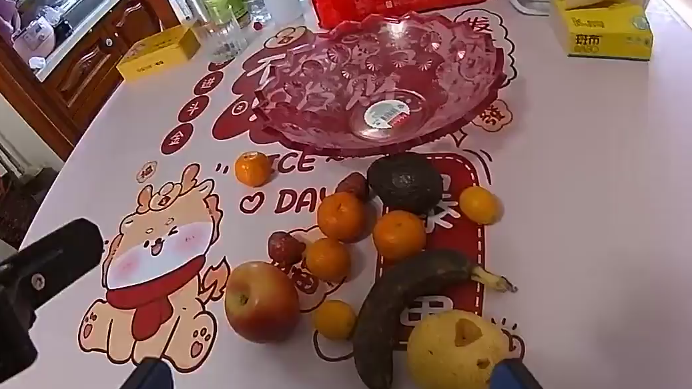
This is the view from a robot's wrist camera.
Query: For a person standing opposite the camera and facing it, which side of the red apple is the yellow pear on from their point of view, left or right?
A) right B) left
Result: B
Query: Counting pixel columns from the left edge, does the yellow pear come before the middle column?
A) no B) yes
Result: A
Query: Reading the image from its right edge, does the red apple come later than the blackened banana?
A) no B) yes
Result: B
